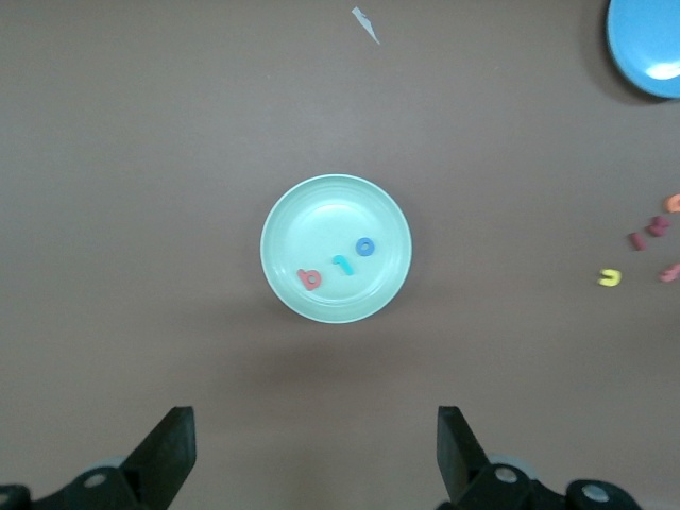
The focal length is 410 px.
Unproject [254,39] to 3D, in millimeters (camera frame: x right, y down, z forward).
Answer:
(-114, -282, 524)

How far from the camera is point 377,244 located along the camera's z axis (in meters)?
0.563

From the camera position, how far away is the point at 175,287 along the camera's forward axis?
56.0 centimetres

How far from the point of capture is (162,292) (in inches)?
22.03

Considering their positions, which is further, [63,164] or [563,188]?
[563,188]

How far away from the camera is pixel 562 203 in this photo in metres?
0.575

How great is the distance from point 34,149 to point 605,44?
764mm

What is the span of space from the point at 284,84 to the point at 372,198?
18.7 centimetres

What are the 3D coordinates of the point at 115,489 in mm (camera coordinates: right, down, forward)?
(-56, 56, 100)

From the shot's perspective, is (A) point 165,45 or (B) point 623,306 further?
(B) point 623,306

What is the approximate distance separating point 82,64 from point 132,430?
497mm

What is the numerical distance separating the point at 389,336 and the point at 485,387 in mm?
164

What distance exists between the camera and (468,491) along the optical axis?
0.327 feet

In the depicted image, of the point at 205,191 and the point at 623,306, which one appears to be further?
the point at 623,306

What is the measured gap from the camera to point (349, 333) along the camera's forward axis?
581mm

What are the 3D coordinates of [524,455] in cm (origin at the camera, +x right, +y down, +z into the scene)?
(27.5, 29.7, 62.0)

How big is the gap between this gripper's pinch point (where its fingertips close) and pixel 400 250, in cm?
40.6

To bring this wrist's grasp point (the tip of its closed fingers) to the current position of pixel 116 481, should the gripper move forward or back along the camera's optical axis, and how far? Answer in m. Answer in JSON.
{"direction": "back", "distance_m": 0.062}

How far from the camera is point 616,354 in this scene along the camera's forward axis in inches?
23.97

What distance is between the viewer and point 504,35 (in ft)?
1.771

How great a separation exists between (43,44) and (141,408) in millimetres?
494

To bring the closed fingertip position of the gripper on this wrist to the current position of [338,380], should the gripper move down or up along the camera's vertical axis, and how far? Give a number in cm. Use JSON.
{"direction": "down", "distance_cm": 11.1}

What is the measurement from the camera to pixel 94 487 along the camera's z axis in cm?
10.0

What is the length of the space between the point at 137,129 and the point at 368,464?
56.9 centimetres

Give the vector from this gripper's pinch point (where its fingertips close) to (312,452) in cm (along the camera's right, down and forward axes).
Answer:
(-3.4, 22.0, 43.7)
